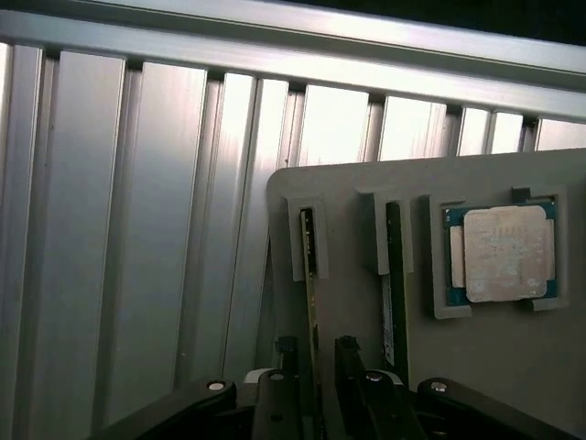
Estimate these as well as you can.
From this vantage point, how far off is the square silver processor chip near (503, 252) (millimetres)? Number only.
163
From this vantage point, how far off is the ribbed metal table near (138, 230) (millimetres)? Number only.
178
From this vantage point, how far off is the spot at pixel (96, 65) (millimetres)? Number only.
173
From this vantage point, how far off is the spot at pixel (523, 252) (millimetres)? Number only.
164
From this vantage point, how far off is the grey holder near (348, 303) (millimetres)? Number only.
176
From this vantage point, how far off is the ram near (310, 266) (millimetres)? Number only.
155
